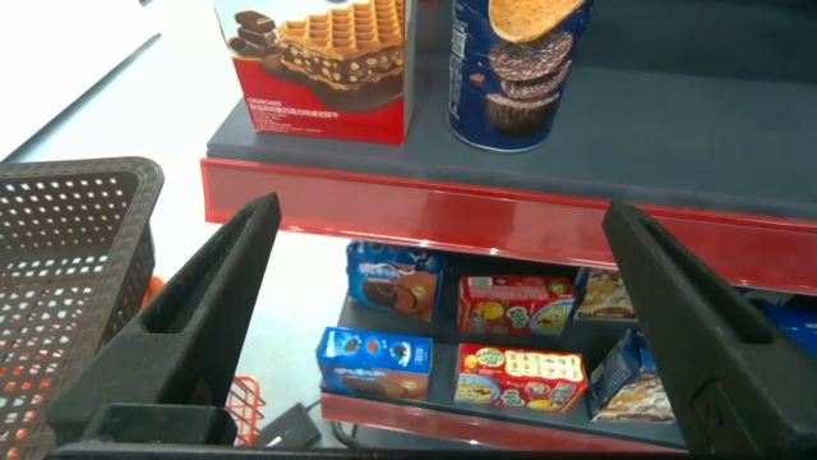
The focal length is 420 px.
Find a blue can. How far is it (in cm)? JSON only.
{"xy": [512, 49], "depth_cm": 19.9}
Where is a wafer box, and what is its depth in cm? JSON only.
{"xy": [322, 53], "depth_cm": 20.8}
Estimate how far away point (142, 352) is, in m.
0.073
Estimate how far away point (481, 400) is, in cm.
50.8
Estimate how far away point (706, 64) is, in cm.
32.3
